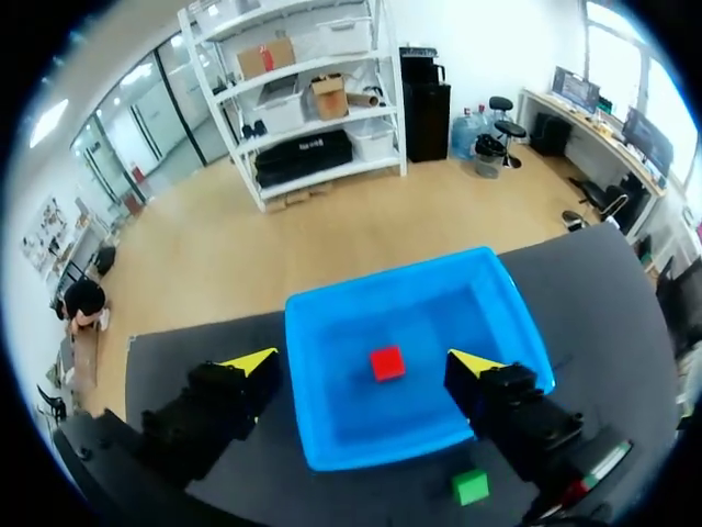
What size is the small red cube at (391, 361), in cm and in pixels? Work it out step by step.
Physical size ≈ 2.9 cm
Endpoints: (373, 367), (402, 359)
Apparent size = √((402 - 373)² + (367 - 359)²) = 30 px
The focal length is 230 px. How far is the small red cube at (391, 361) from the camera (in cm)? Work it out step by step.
Depth = focal length · physical size / apparent size = 230 · 2.9 / 30 = 22.2 cm
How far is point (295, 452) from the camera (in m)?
0.189
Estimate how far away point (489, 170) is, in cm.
151.2
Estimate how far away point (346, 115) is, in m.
1.163
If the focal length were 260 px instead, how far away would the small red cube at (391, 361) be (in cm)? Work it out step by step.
Depth = focal length · physical size / apparent size = 260 · 2.9 / 30 = 25.1 cm
